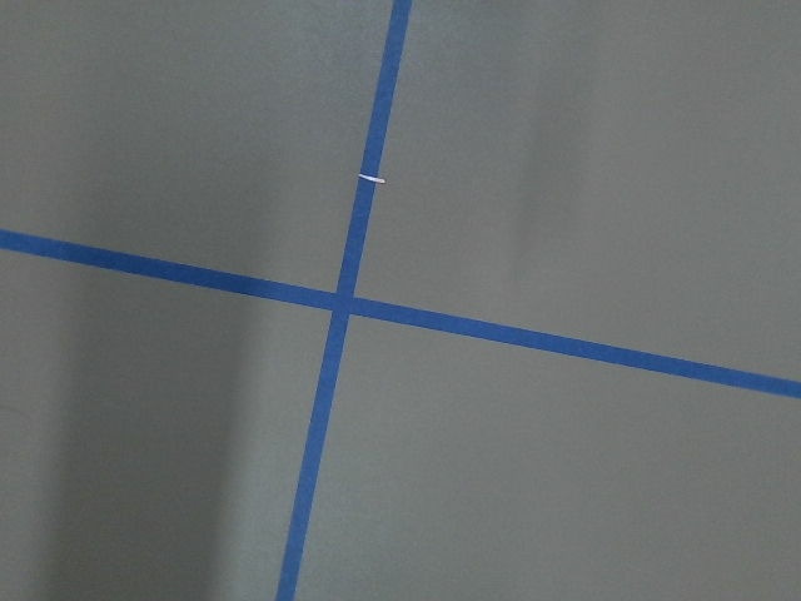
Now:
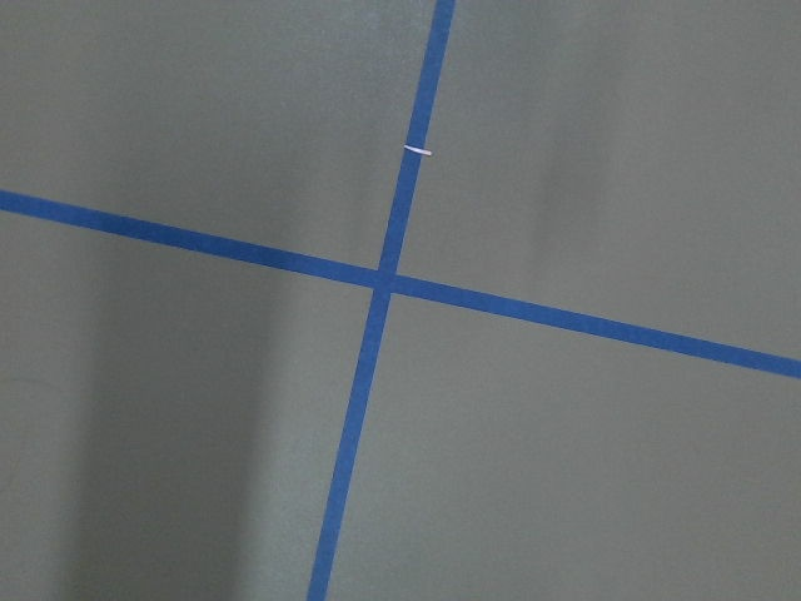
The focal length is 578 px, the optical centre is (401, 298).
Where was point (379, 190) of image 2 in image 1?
[336, 217]
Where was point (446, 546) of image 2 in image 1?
[407, 557]
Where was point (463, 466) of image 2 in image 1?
[422, 479]
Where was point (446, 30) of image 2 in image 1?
[396, 65]
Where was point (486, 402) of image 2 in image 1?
[443, 417]
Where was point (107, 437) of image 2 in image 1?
[75, 460]
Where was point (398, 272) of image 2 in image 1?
[356, 294]
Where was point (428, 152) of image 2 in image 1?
[382, 180]
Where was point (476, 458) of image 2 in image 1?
[434, 471]
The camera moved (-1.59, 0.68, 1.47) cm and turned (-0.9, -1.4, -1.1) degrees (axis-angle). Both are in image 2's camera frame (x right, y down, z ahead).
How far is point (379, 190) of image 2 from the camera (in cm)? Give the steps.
In image 1: (336, 217)
Lens distortion: small
With the camera's turn undone = (336, 217) rotated by (0.9, 1.4, 1.1) degrees = (352, 207)
Parallax in x = 352 - 379 = -27 px
Pixels from centre = 352 - 401 = -49 px
Depth = (focal length × move right - pixels from centre × move ahead) / parallax = (578 × (-1.59) - (-49) × 1.47) / (-27) = (-919.02 - (-72.03)) / (-27) = -846.99 / (-27) = 31.4 cm
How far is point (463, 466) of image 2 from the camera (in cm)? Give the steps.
In image 1: (422, 479)
Lens distortion: small
With the camera's turn undone = (422, 479) rotated by (0.9, 1.4, 1.1) degrees = (433, 470)
Parallax in x = 433 - 463 = -30 px
Pixels from centre = 433 - 401 = 32 px
Depth = (focal length × move right - pixels from centre × move ahead) / parallax = (578 × (-1.59) - 32 × 1.47) / (-30) = (-919.02 - 47.04) / (-30) = -966.06 / (-30) = 32.2 cm
